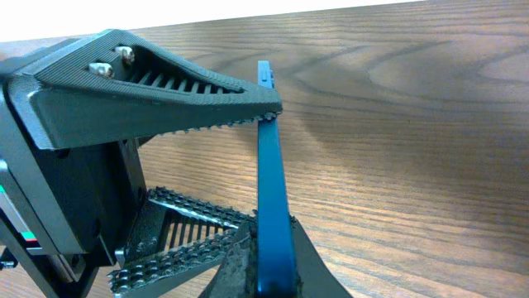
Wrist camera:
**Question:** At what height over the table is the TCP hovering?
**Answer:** Around 0.193 m.

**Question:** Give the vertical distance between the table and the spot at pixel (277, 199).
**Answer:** Around 0.206 m.

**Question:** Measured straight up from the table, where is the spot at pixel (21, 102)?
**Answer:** Around 0.250 m.

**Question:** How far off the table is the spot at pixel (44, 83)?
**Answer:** Around 0.250 m.

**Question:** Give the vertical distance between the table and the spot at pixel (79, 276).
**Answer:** Around 0.183 m.

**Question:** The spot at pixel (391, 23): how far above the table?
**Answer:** Around 0.000 m.

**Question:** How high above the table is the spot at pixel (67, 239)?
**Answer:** Around 0.213 m.

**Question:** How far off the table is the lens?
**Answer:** Around 0.290 m.

